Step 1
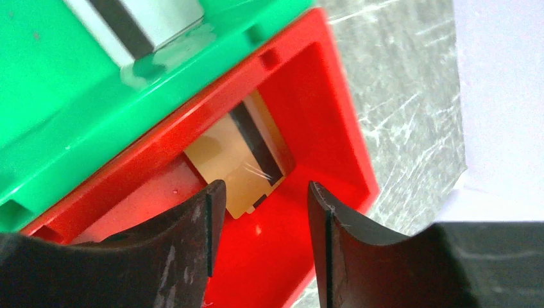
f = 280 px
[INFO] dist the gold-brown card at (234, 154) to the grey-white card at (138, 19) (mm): 89
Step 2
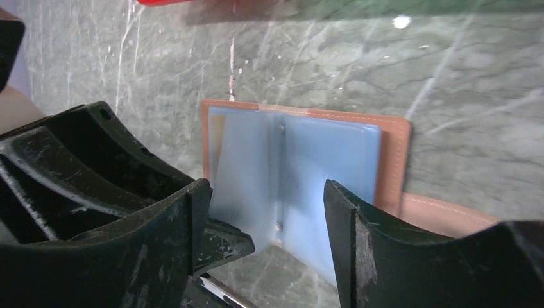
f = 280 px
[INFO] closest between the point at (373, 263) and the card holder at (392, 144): point at (373, 263)
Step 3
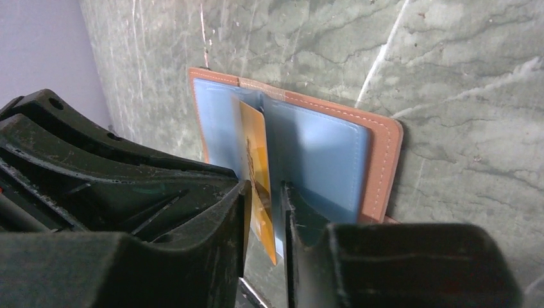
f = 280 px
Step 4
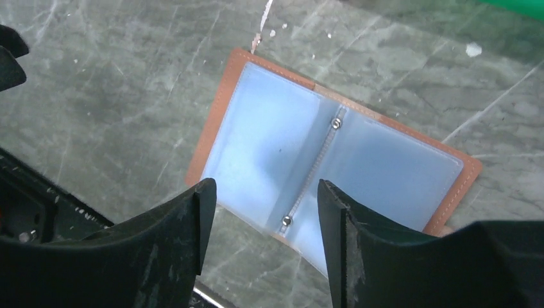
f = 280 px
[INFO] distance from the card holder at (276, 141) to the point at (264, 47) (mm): 61
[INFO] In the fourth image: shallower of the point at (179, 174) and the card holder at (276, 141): card holder at (276, 141)
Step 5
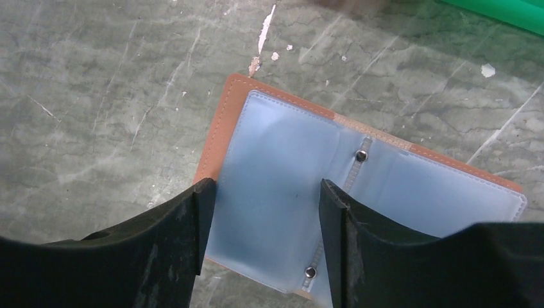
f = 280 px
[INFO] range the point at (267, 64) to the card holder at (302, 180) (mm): 64
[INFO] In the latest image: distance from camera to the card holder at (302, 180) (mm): 150
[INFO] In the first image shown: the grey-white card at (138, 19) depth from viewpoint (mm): 138
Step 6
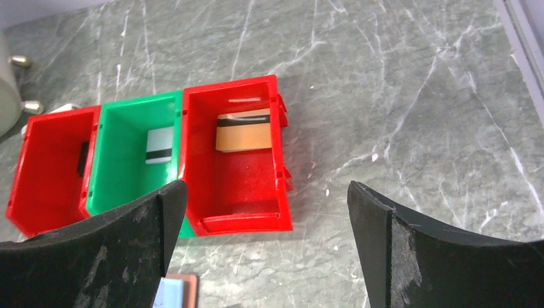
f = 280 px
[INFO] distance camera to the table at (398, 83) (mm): 380
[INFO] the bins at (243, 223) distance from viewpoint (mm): 323
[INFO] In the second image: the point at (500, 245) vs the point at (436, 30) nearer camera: point at (500, 245)
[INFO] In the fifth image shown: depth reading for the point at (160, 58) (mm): 147
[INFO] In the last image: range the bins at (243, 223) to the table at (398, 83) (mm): 276
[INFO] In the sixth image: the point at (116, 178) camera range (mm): 370
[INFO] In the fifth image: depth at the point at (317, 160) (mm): 149
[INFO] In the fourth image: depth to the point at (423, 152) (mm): 157
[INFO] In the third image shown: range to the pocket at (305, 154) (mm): 132
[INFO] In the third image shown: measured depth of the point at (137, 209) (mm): 158
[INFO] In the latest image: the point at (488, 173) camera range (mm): 324
